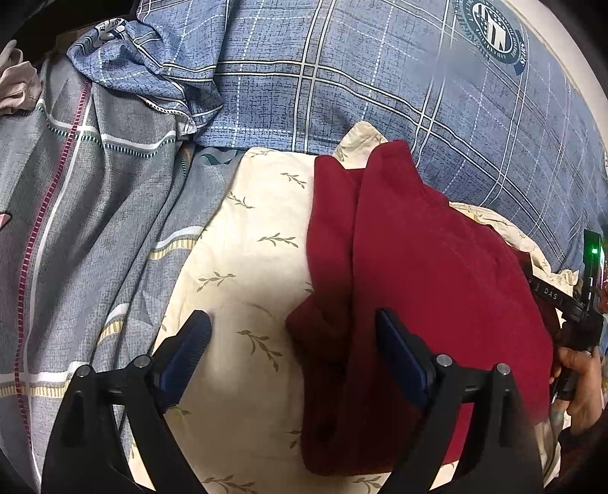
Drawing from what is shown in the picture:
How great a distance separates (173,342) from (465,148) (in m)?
0.34

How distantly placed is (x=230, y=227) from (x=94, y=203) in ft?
0.38

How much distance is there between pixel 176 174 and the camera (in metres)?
0.20

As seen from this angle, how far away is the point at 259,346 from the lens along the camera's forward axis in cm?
10.8

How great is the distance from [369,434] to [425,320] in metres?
0.07

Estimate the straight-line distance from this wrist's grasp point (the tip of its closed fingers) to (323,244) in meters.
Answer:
0.04

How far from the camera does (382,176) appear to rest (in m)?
0.16

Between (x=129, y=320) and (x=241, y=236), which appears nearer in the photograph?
(x=129, y=320)

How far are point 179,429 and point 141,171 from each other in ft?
0.66

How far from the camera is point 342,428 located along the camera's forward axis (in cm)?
8.1

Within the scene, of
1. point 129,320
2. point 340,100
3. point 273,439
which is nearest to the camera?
point 273,439

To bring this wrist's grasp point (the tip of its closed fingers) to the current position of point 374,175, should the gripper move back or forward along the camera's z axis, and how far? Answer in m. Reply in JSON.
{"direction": "forward", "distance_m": 0.033}

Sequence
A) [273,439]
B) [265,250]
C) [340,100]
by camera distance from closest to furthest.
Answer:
[273,439] → [265,250] → [340,100]

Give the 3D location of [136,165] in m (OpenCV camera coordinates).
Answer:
(-0.142, -0.077, 0.170)

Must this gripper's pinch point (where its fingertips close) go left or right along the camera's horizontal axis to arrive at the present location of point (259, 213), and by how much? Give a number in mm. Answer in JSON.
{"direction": "left", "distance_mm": 25}

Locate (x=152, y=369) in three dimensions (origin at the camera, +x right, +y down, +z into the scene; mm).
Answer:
(-48, 42, 63)

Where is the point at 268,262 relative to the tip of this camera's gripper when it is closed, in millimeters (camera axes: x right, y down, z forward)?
(-14, -27, 12)

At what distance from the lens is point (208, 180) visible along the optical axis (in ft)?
0.59

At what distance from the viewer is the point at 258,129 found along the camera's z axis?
0.25 meters

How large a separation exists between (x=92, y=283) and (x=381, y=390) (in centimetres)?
17.6

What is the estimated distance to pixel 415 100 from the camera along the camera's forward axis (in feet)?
0.66

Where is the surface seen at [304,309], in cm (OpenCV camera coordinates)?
(0.6, 2.9, 11.0)

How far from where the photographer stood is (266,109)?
232 millimetres

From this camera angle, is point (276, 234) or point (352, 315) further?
point (276, 234)

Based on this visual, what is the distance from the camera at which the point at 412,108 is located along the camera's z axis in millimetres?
206

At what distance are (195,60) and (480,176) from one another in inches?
14.91
